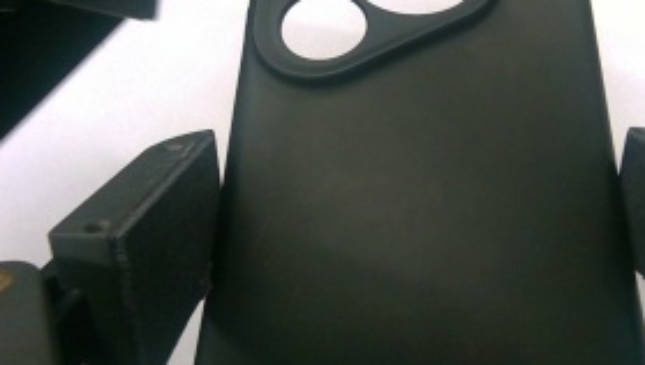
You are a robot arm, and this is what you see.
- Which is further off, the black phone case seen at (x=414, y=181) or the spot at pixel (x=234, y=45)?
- the spot at pixel (x=234, y=45)
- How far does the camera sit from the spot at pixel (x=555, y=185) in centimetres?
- approximately 8.3 centimeters
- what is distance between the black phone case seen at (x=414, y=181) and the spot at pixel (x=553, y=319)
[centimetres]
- approximately 3.1 centimeters
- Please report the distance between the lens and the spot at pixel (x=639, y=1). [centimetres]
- approximately 21.1 centimeters
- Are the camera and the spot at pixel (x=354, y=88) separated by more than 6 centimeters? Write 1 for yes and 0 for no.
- 1
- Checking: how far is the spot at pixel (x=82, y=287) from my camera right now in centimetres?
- approximately 6.9 centimeters
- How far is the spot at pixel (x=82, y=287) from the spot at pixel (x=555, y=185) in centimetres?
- approximately 7.3 centimeters
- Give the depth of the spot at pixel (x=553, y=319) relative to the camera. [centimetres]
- approximately 7.5 centimeters
